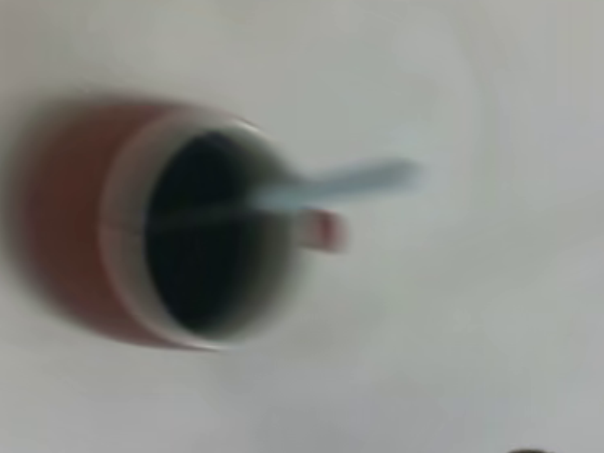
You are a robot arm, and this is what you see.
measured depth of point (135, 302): 34cm
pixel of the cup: (73, 247)
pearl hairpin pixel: Pearl hairpin not found
